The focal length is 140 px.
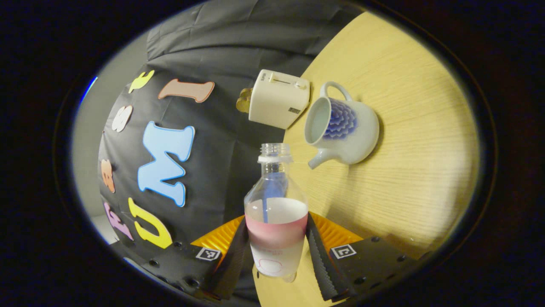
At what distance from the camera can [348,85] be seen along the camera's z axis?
0.531ft

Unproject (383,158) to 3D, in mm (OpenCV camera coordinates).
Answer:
(112, 3, 104)

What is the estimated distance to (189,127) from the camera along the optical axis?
494 mm

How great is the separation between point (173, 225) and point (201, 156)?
1.405 feet

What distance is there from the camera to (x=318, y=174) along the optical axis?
239mm

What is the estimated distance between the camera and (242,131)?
1.775 feet

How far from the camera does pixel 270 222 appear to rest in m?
0.10

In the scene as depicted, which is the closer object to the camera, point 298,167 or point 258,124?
point 298,167

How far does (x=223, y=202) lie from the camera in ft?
1.71

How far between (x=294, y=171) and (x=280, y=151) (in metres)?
0.26

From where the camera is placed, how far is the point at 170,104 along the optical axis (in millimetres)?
473

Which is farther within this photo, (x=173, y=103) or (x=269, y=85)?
(x=173, y=103)

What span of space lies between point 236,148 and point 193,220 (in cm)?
42.9

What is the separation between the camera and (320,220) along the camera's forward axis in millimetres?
113

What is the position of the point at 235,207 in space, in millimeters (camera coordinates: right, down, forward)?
(-158, 245, 529)

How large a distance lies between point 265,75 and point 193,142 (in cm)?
40.9

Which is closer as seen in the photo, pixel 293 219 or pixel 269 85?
pixel 293 219

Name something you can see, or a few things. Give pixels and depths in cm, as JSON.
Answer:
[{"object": "white teapot", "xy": [344, 128], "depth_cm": 10.5}, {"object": "cream toaster", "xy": [278, 99], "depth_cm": 31.9}]
